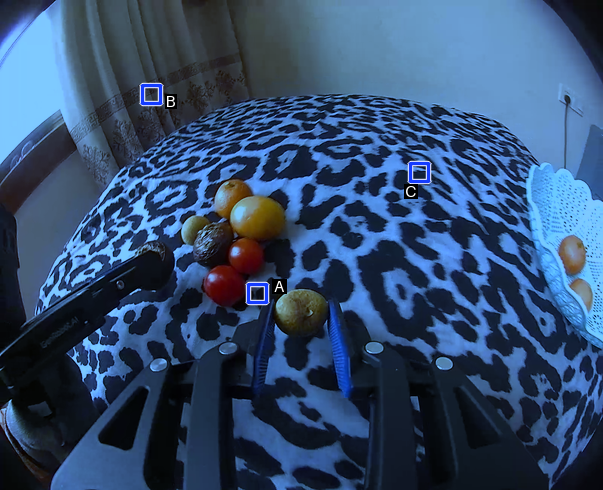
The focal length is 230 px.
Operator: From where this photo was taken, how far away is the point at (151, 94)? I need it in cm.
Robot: ~53.3 centimeters
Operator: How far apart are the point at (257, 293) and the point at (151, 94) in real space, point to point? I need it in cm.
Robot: ~80.6 centimeters
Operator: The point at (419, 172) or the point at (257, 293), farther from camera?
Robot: the point at (419, 172)
